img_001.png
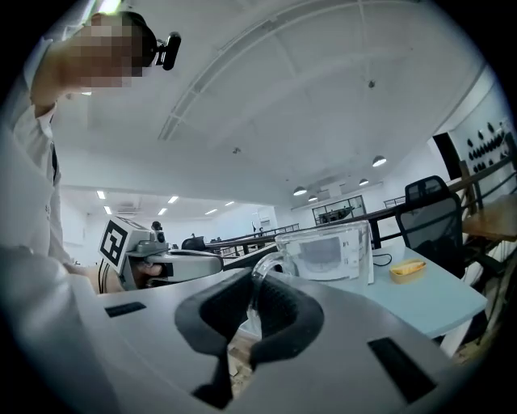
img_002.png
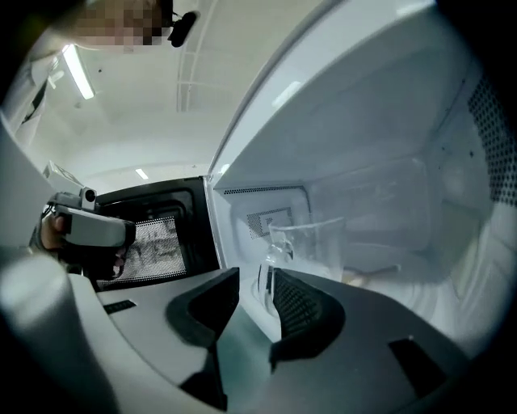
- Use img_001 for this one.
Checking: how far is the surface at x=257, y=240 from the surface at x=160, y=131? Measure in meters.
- 2.63 m
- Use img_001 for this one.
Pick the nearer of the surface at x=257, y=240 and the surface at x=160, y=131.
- The surface at x=257, y=240
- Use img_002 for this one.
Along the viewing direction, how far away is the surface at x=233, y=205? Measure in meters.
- 0.23 m
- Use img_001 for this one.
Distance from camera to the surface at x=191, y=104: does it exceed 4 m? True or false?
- False
